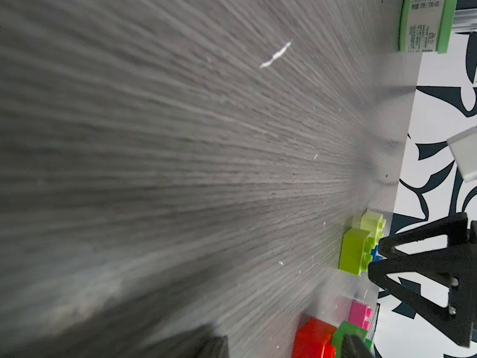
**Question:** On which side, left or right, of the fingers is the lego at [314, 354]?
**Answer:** right

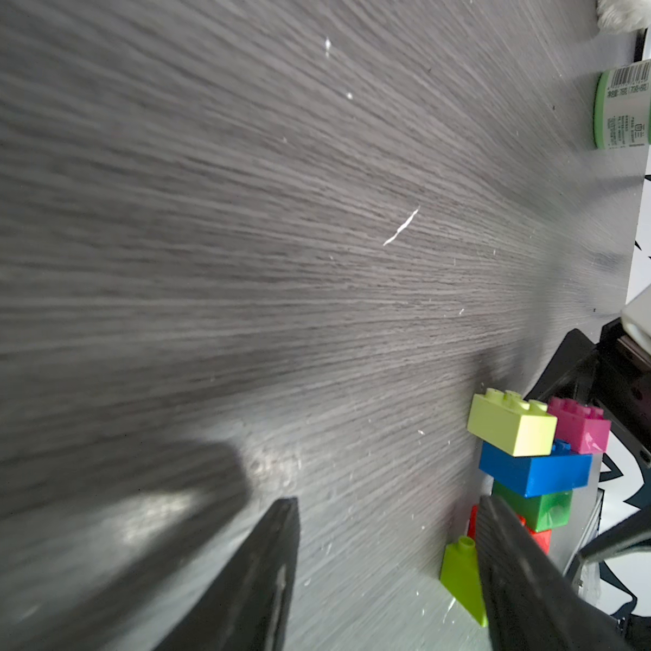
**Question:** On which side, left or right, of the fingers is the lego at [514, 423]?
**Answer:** right

